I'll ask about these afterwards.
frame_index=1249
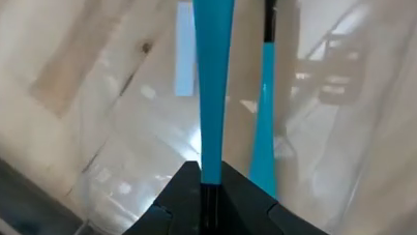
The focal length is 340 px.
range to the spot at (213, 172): 9 centimeters
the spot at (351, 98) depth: 16 centimeters
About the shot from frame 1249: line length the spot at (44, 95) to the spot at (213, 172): 14 centimeters
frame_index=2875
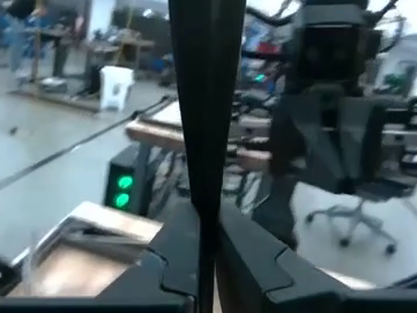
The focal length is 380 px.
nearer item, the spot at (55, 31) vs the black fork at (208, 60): the black fork at (208, 60)
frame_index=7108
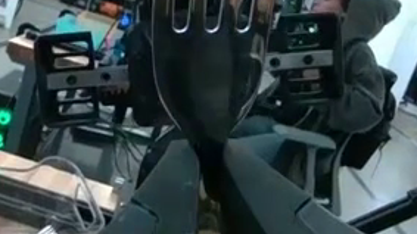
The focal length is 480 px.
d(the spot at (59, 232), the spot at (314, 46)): 46 centimeters
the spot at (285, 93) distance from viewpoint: 31 centimeters
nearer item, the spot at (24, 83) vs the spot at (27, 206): the spot at (27, 206)
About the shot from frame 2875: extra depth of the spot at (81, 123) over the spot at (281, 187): 414 centimeters
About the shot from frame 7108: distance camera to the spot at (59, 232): 62 centimeters
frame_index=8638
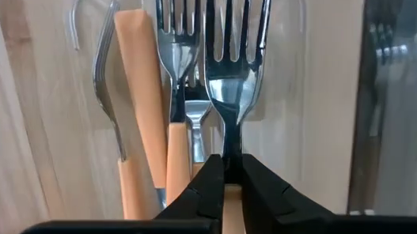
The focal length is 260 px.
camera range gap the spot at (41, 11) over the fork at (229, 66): 4 centimeters
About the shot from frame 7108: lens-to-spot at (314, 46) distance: 30 centimeters
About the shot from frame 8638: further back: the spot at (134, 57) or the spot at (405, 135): the spot at (405, 135)
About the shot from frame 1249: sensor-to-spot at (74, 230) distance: 20 centimeters
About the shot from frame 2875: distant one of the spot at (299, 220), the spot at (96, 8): the spot at (96, 8)
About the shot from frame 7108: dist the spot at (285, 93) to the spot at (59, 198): 49 centimeters
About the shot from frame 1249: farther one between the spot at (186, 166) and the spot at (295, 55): the spot at (295, 55)
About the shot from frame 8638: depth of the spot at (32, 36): 15 centimeters
